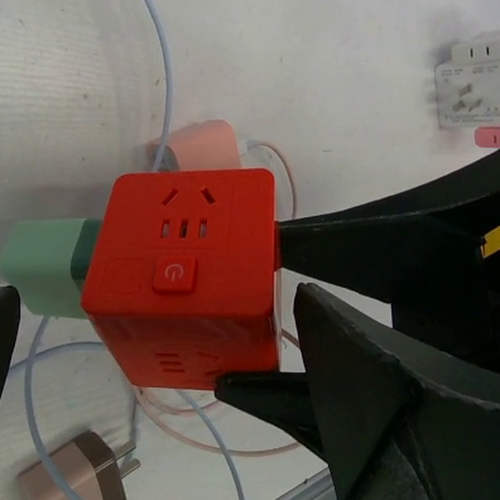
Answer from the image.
Going sideways, which direction moves the gripper away from the green plug: right or left? Return JSON.
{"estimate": "right"}
With the green plug as the goal, is the required motion of the red cube socket to the left or to the right in the image? Return JSON.
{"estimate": "left"}
